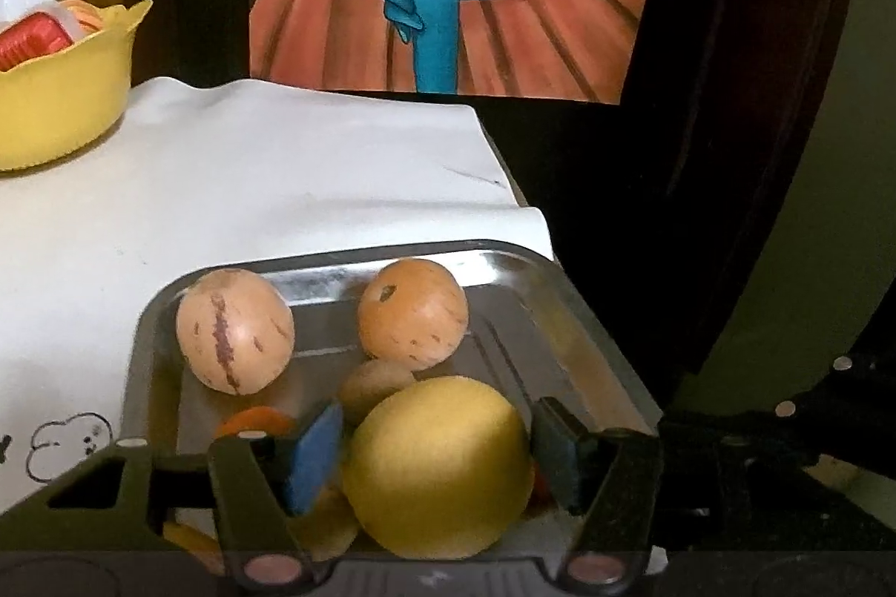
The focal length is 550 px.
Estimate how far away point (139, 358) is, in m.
0.213
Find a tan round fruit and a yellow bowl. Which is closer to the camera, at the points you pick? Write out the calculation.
Tan round fruit: pixel (412, 316), depth ≈ 21.1 cm
Yellow bowl: pixel (28, 115), depth ≈ 29.8 cm
Compare the depths: 21.1 < 29.8
Closer to the camera: tan round fruit
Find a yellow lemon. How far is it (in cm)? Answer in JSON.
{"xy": [436, 466], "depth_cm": 13.9}
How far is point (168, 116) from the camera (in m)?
0.438
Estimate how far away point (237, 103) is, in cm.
46.6
